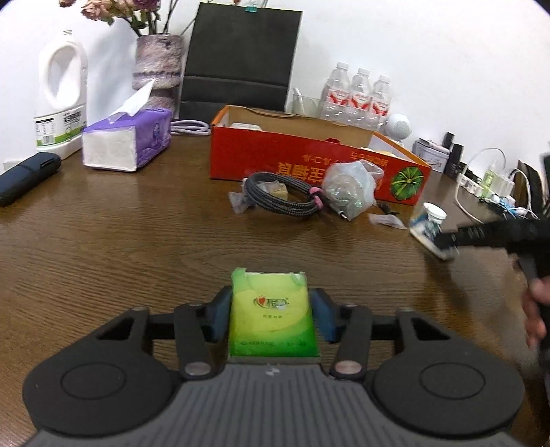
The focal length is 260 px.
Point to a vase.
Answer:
(158, 65)

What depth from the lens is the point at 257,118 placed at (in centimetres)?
49.3

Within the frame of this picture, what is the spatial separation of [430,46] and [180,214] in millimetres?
847

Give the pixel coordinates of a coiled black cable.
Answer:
(275, 199)

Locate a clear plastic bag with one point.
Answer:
(351, 193)

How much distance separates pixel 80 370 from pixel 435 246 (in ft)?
1.066

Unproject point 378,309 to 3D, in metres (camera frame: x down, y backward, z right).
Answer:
(0.062, -0.185, 0.082)

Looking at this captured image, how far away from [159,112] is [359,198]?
321 mm

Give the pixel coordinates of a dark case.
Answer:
(28,172)

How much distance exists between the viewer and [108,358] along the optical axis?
55mm

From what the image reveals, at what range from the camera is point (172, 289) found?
17.0cm

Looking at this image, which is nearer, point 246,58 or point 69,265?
point 69,265

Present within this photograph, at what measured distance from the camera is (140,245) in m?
0.200

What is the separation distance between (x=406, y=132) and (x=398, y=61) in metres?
0.227

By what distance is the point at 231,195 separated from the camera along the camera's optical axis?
27.0 cm

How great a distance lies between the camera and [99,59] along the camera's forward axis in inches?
20.69

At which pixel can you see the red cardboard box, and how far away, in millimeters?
(309, 162), 326 millimeters

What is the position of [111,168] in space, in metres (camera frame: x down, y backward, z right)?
(-0.089, -0.305, -0.232)

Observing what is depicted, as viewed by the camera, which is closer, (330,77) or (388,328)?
(388,328)

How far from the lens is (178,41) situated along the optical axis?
1.557ft

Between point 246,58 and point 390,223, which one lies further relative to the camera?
point 246,58

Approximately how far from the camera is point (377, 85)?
60.2 centimetres

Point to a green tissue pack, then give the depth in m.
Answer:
[272,313], 0.131 m
